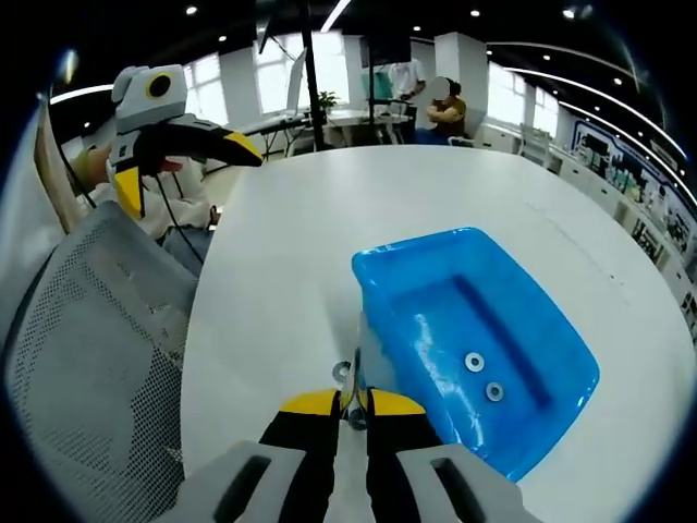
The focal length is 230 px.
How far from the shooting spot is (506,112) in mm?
3027

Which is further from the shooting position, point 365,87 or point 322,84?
point 322,84

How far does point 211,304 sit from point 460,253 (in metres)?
0.242

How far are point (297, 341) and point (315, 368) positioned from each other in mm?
28

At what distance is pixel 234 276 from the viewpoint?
0.229 metres

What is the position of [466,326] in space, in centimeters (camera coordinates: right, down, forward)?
(9.4, 3.8, 16.8)

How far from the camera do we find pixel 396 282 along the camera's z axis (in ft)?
0.596

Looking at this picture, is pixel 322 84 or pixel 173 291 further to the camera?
pixel 322 84

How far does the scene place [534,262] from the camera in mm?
223

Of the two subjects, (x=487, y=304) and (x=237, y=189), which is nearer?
(x=487, y=304)

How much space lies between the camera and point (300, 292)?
207 millimetres

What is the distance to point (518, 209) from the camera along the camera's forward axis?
0.323 meters

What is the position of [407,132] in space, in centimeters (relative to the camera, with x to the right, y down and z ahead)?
(53.4, -139.2, 181.6)

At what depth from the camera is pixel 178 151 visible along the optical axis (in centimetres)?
15.3

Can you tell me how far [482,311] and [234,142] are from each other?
260mm

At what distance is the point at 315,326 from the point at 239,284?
0.329ft

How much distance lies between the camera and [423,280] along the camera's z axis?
7.58 inches

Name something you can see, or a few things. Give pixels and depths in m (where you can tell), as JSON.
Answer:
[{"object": "tweezers", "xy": [356, 364]}, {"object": "container", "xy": [436, 282], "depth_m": 0.200}]
